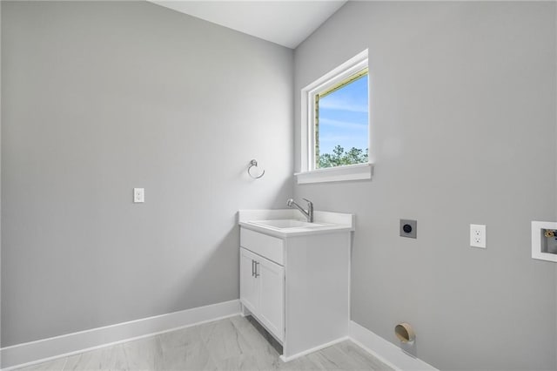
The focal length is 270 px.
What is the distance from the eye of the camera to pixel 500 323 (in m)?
1.24

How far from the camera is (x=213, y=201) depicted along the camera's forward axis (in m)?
2.38

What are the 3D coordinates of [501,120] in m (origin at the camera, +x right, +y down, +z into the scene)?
(1.01, -0.29, 1.23)

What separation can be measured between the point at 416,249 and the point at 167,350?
5.84 ft

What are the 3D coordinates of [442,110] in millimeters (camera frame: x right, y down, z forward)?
(887, -407, 1477)

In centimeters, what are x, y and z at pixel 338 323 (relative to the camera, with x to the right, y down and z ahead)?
(44, 100, 199)

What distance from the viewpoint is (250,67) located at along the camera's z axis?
258 centimetres

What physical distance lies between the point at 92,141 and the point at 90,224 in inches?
23.0

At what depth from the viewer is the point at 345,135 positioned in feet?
7.67

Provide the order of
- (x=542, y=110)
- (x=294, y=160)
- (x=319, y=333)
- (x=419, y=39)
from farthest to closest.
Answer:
1. (x=294, y=160)
2. (x=319, y=333)
3. (x=419, y=39)
4. (x=542, y=110)

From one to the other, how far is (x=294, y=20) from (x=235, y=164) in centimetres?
135

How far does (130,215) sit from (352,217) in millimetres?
1662

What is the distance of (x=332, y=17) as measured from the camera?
2289mm

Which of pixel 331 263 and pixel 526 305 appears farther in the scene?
pixel 331 263

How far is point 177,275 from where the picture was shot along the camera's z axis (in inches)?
87.4

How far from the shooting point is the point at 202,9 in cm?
223

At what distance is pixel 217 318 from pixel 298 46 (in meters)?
2.67

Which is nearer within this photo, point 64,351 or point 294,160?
point 64,351

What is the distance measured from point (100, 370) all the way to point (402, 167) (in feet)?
7.35

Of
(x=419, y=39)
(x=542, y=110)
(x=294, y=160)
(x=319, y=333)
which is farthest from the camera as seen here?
(x=294, y=160)

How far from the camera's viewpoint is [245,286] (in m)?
2.34

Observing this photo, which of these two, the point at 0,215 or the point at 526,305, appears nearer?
the point at 526,305

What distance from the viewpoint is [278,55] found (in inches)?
108
